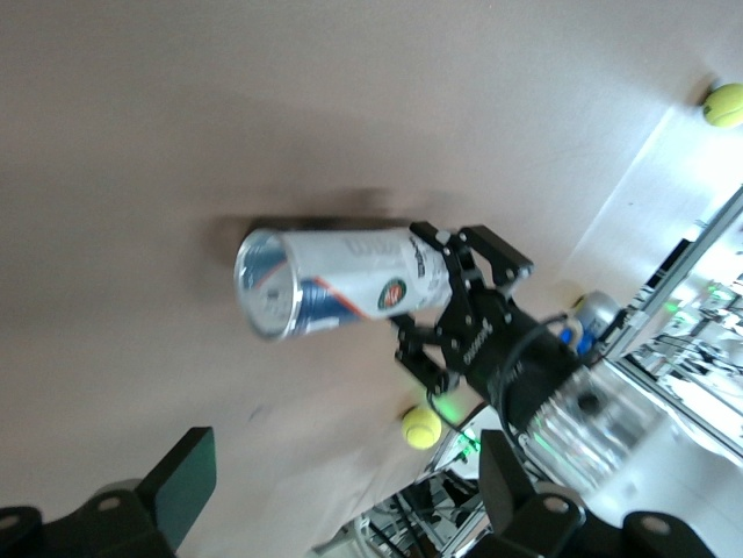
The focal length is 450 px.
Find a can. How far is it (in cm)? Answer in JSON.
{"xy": [305, 281], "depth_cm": 27.9}
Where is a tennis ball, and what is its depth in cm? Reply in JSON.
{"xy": [723, 105], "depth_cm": 71.4}
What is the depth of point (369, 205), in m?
0.383
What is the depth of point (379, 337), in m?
0.535
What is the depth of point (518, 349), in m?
0.329
